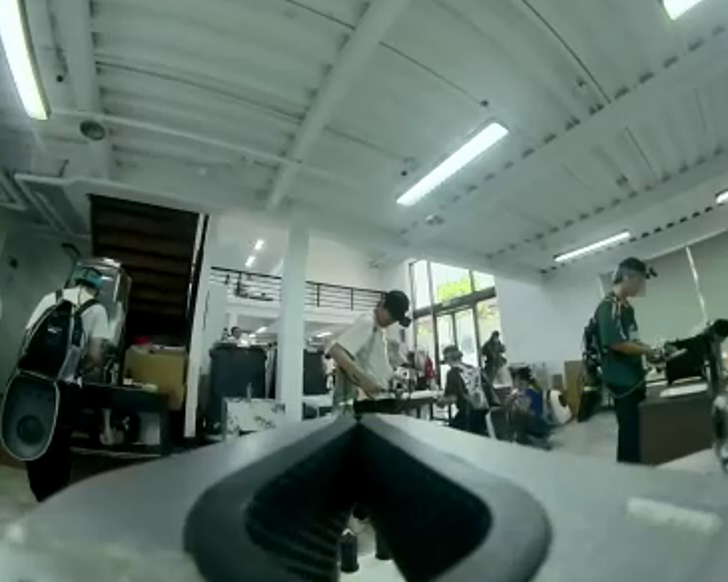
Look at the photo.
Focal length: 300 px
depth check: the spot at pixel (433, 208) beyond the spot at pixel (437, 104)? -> Yes.
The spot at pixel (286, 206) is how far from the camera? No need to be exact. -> 10 ft.
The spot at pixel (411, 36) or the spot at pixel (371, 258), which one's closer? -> The spot at pixel (411, 36).
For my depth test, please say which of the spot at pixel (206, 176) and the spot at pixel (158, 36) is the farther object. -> The spot at pixel (206, 176).
